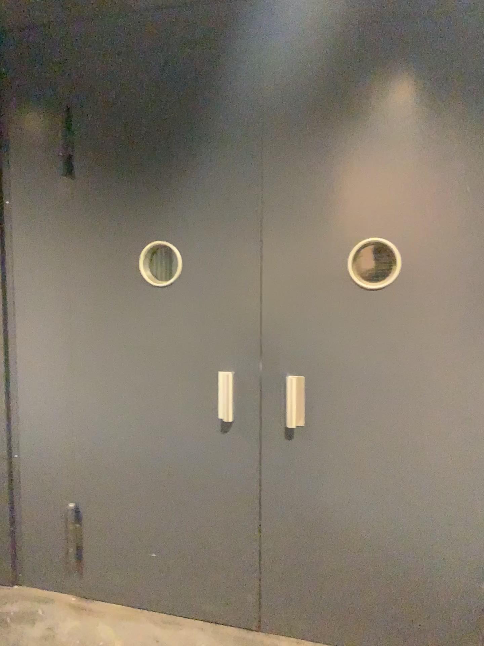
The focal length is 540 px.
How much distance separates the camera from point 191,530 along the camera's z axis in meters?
2.34

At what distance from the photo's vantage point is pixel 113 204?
91.3 inches

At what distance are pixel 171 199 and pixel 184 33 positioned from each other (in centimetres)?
67

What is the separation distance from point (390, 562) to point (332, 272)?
1.16m

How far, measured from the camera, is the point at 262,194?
84.1 inches

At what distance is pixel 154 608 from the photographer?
242 centimetres

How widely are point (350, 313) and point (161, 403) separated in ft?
2.96

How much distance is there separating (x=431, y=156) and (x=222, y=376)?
3.80ft

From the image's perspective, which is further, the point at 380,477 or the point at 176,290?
the point at 176,290

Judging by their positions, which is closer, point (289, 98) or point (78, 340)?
point (289, 98)

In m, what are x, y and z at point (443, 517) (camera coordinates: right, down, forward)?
(0.76, 0.74, 2.04)

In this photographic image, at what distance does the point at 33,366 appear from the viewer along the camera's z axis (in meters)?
2.51

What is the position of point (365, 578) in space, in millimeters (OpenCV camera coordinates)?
(487, 1021, 2137)

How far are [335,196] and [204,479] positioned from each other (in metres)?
1.29

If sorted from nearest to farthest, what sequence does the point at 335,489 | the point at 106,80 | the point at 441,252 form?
1. the point at 441,252
2. the point at 335,489
3. the point at 106,80

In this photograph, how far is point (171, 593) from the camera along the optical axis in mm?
2383

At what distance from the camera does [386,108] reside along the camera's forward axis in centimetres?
198

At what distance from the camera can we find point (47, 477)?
2.53 metres

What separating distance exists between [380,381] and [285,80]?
3.99 ft

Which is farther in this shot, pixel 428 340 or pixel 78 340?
pixel 78 340

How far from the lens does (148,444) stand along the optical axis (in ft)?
7.75

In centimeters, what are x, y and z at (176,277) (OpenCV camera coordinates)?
(-28, -18, 226)

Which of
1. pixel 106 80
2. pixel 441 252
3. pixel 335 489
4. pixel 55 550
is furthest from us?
pixel 55 550
